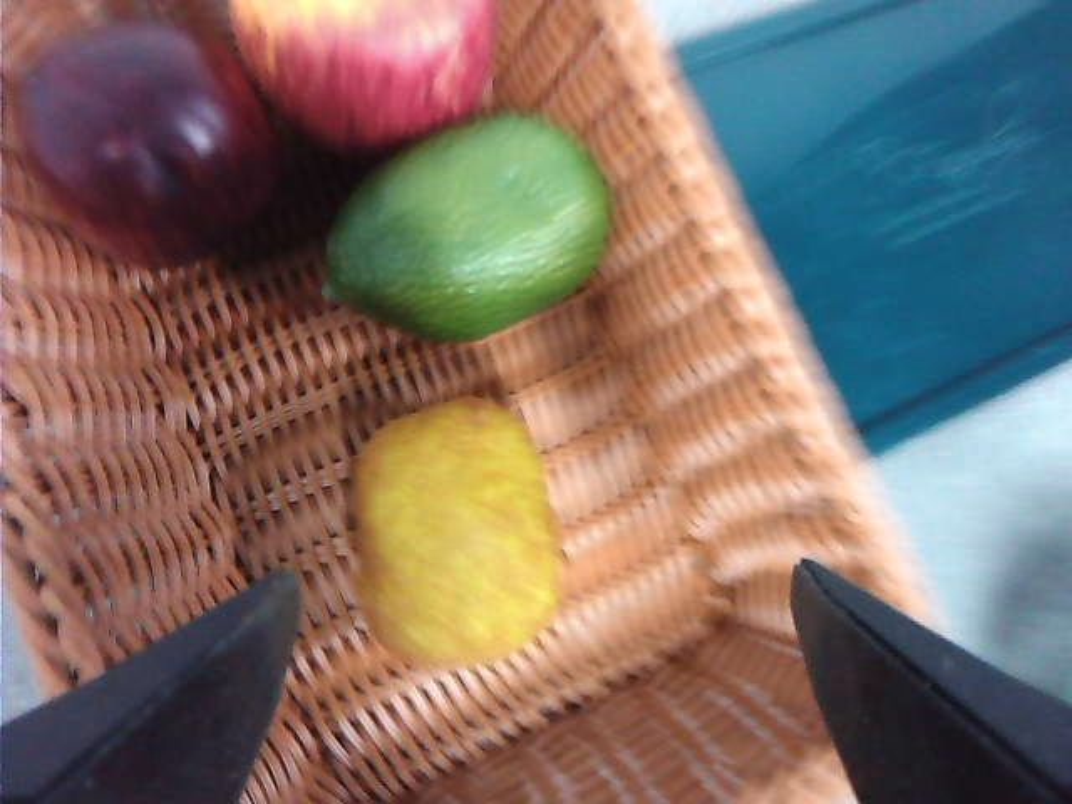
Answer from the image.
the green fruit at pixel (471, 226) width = 5.4 cm
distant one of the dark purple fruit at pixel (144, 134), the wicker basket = the wicker basket
